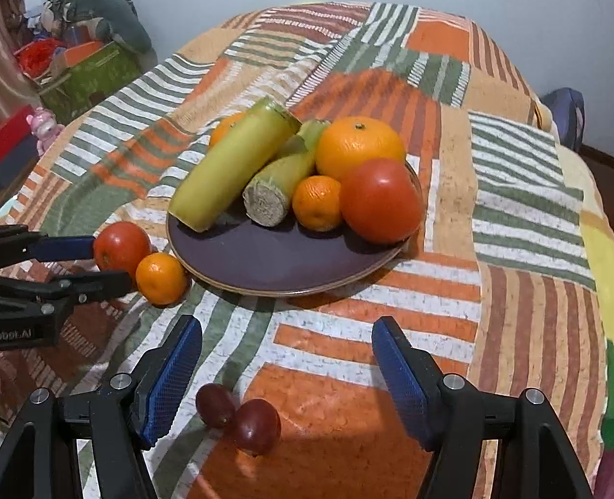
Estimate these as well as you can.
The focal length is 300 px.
Query: Checking: how far is the spot at (434, 286) from my camera right now in inches? Reply in plain English.
Result: In this image, the depth of the spot at (434, 286) is roughly 7 inches.
Query: Does the spot at (289, 78) or the spot at (110, 197) sit farther from the camera? Reply in plain English.
Result: Of the pair the spot at (289, 78) and the spot at (110, 197), the one farther out is the spot at (289, 78).
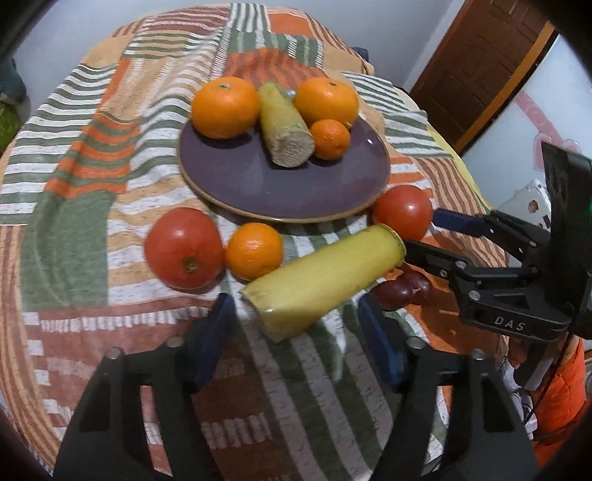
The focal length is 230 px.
Query: Checking: how far is the spot at (130, 236) from my camera right now in inches? Reply in plain English.
Result: In this image, the depth of the spot at (130, 236) is roughly 5 inches.
Query: Does the spot at (458, 106) or the spot at (405, 107) sit farther from the camera? Reply in plain English.
Result: Of the pair the spot at (458, 106) and the spot at (405, 107), the one farther out is the spot at (458, 106).
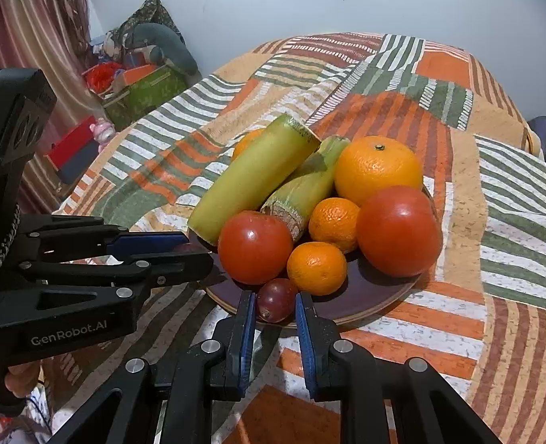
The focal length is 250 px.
Query: Checking: how far is the spot at (227, 330) from my camera right now in inches? Reply in plain English.
Result: In this image, the depth of the spot at (227, 330) is roughly 3 inches.
Query: Does the spot at (398, 51) or the spot at (66, 231) sit farther from the camera? Reply in plain English.
Result: Of the pair the spot at (398, 51) and the spot at (66, 231), the one farther out is the spot at (398, 51).
